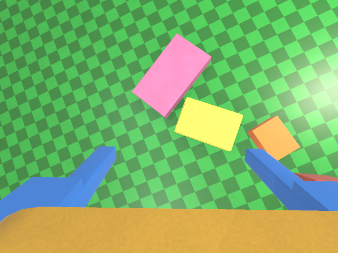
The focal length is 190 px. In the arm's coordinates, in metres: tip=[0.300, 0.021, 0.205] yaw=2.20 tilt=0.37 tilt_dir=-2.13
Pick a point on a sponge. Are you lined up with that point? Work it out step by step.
Sponge: at (209, 124)
Where the gripper would land: (188, 147)
Offset right in the picture ≈ 0.033 m
Offset up in the picture ≈ 0.039 m
Picture right, in the arm's axes = (cos(yaw), sin(yaw)) = (cos(2.20), sin(2.20)) = (-0.589, 0.808)
Picture up, in the arm's axes = (-sin(yaw), cos(yaw)) = (-0.808, -0.589)
Move = offset right × picture right + offset up × picture up = 0.033 × (-0.589, 0.808) + 0.039 × (-0.808, -0.589) = (-0.051, 0.004) m
New position = tip + move = (0.300, 0.021) + (-0.051, 0.004) = (0.249, 0.025) m
Length of the move = √((-0.051)² + 0.004²) = 0.051 m
Lined up (within 0.02 m)? 0.051 ≥ 0.02, so no
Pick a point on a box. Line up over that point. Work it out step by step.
Box: at (171, 75)
Where the gripper would land: (188, 147)
Offset right in the picture ≈ -0.030 m
Offset up in the picture ≈ 0.124 m
Picture right, in the arm's axes = (cos(yaw), sin(yaw)) = (cos(2.20), sin(2.20)) = (-0.589, 0.808)
Picture up, in the arm's axes = (-sin(yaw), cos(yaw)) = (-0.808, -0.589)
Move = offset right × picture right + offset up × picture up = -0.030 × (-0.589, 0.808) + 0.124 × (-0.808, -0.589) = (-0.083, -0.097) m
New position = tip + move = (0.300, 0.021) + (-0.083, -0.097) = (0.217, -0.076) m
Length of the move = √((-0.083)² + (-0.097)²) = 0.128 m
Already lined up (within 0.02 m)? 0.128 ≥ 0.02, so no
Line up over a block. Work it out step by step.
Block: at (273, 138)
Where the gripper would land: (188, 147)
Offset right in the picture ≈ 0.130 m
Offset up in the picture ≈ 0.018 m
Picture right, in the arm's axes = (cos(yaw), sin(yaw)) = (cos(2.20), sin(2.20)) = (-0.589, 0.808)
Picture up, in the arm's axes = (-sin(yaw), cos(yaw)) = (-0.808, -0.589)
Move = offset right × picture right + offset up × picture up = 0.130 × (-0.589, 0.808) + 0.018 × (-0.808, -0.589) = (-0.091, 0.094) m
New position = tip + move = (0.300, 0.021) + (-0.091, 0.094) = (0.209, 0.115) m
Length of the move = √((-0.091)² + 0.094²) = 0.131 m
Already lined up (within 0.02 m)? 0.131 ≥ 0.02, so no
